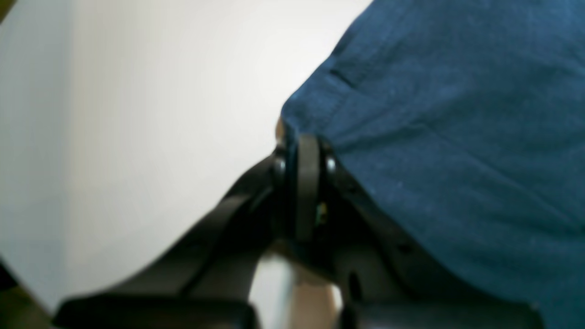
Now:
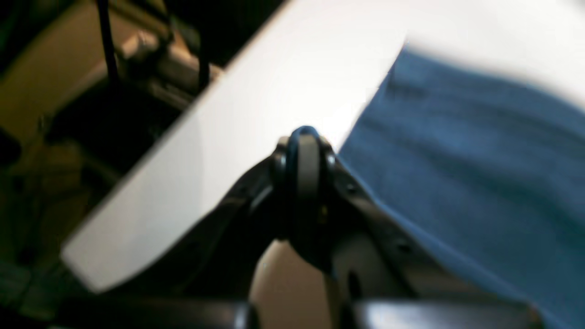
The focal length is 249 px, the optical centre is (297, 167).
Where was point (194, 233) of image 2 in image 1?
on the gripper
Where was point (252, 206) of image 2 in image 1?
on the gripper
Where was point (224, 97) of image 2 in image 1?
out of view
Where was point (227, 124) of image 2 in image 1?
out of view
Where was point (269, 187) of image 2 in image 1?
on the gripper
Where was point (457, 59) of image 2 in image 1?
out of view
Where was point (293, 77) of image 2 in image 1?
out of view
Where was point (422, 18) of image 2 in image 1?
out of view
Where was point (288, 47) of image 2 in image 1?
out of view
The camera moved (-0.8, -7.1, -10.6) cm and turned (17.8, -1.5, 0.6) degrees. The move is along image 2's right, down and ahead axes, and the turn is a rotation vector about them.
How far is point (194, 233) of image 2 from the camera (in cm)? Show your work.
Same point in image 1: it moves with the camera, so can't triangulate
Depth by eye ~ 6.6 cm
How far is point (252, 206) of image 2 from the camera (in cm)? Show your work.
Same point in image 1: it moves with the camera, so can't triangulate
Depth by eye ~ 8.1 cm
